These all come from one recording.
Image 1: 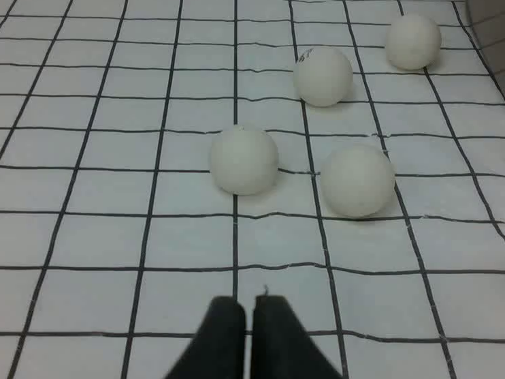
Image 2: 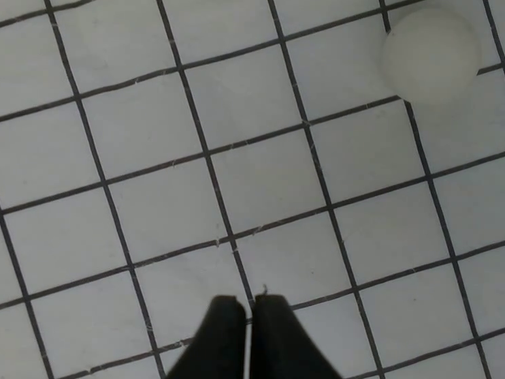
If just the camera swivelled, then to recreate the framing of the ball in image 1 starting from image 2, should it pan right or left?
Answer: Right.
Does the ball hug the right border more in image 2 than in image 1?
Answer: Yes.
